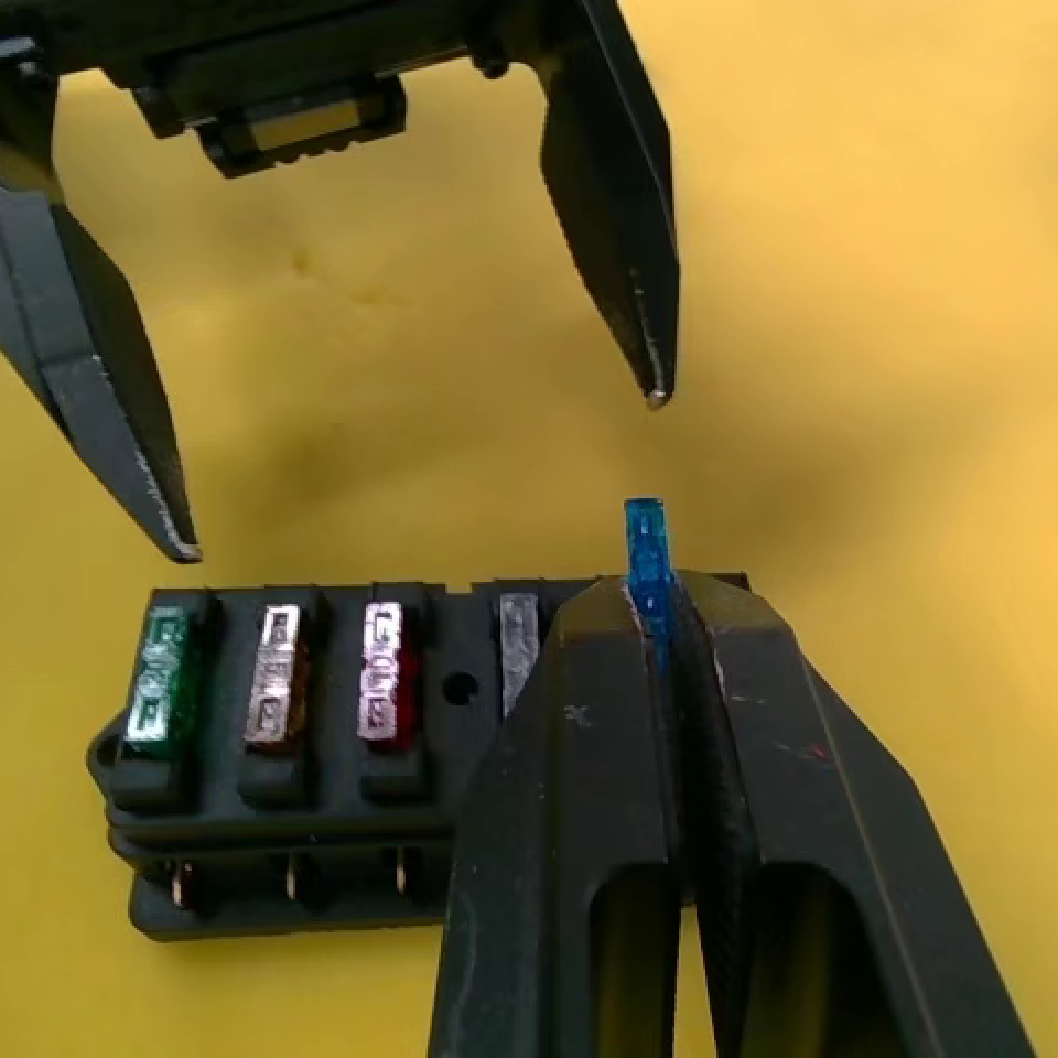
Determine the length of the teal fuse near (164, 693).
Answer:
2.1 cm
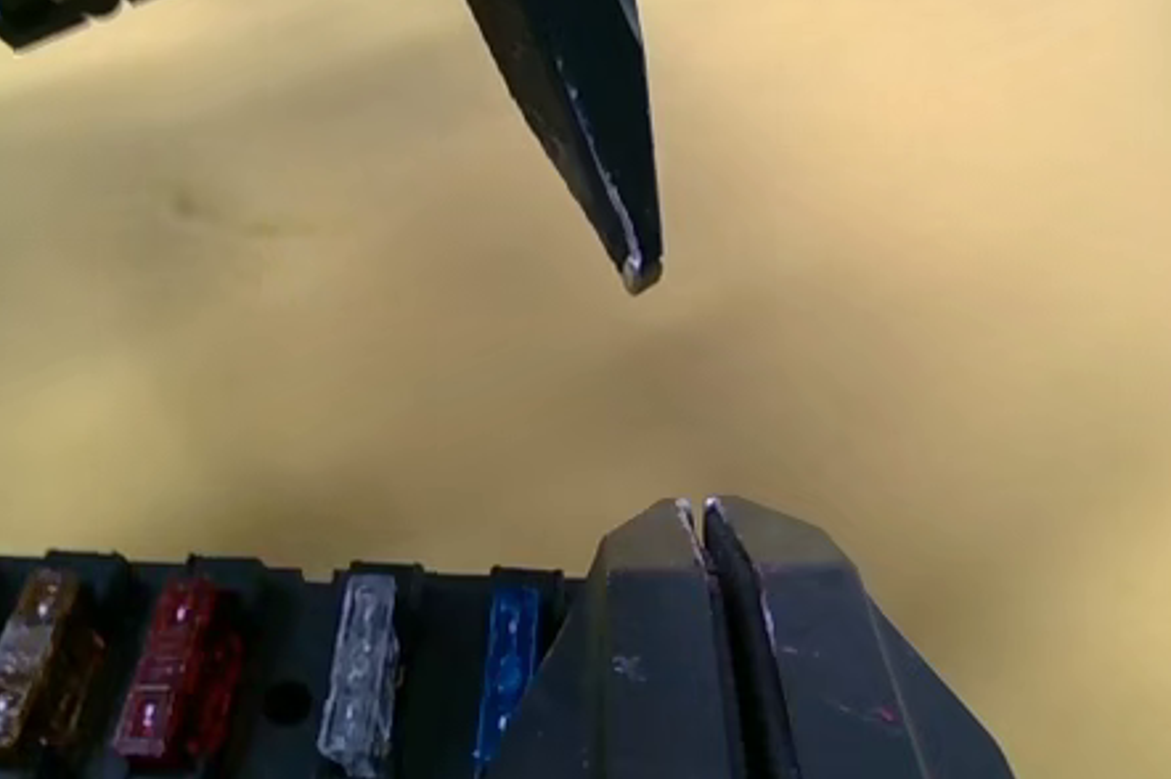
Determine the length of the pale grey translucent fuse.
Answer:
2.0 cm
